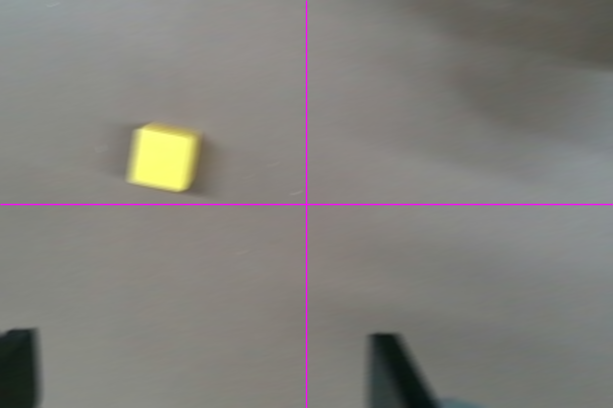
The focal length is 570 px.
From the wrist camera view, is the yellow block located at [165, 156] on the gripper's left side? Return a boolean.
true
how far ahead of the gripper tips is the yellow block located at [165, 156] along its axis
approx. 339 millimeters
